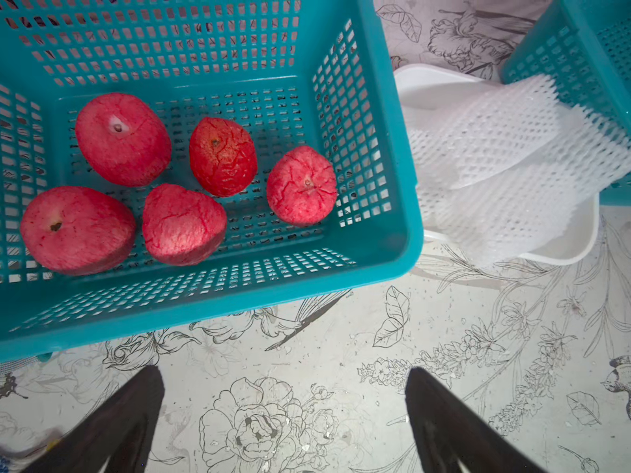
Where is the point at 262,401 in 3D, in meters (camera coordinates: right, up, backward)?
(-0.056, -0.157, -0.269)

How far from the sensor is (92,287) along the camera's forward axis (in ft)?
0.76

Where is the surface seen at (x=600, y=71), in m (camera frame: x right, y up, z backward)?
(0.256, 0.140, -0.270)

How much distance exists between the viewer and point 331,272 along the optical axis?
0.643ft

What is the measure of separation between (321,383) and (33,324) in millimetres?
248

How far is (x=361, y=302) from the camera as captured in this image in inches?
11.99

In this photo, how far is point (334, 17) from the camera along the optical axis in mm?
250

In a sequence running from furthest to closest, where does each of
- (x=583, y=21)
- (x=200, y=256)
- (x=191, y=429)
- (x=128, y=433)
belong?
(x=583, y=21) > (x=191, y=429) > (x=200, y=256) > (x=128, y=433)

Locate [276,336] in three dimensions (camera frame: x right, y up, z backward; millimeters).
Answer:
(-43, -99, -279)

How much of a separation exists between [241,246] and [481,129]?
0.24 meters

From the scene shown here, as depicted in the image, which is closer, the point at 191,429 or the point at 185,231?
the point at 185,231

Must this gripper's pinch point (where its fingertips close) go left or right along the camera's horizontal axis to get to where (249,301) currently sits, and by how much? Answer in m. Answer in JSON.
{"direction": "left", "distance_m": 0.035}

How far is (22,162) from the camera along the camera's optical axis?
0.21 metres

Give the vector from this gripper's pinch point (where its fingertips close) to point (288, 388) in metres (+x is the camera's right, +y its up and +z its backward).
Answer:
(-0.019, -0.099, -0.181)

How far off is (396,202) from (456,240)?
73mm

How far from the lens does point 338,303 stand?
29.8 centimetres

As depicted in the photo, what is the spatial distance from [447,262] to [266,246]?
0.21 metres

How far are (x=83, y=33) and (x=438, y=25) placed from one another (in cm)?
41.2

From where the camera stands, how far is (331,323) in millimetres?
294

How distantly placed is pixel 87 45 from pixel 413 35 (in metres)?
0.37

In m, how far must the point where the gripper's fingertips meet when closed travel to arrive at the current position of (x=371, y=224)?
0.17

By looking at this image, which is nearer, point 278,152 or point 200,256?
point 200,256

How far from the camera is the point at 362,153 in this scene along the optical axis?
247mm

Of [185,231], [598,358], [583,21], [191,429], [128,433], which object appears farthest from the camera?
[598,358]

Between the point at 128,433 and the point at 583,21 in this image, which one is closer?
the point at 128,433

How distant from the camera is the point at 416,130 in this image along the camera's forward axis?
26.0cm

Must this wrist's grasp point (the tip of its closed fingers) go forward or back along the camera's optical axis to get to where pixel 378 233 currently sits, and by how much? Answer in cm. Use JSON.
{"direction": "forward", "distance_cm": 14.1}
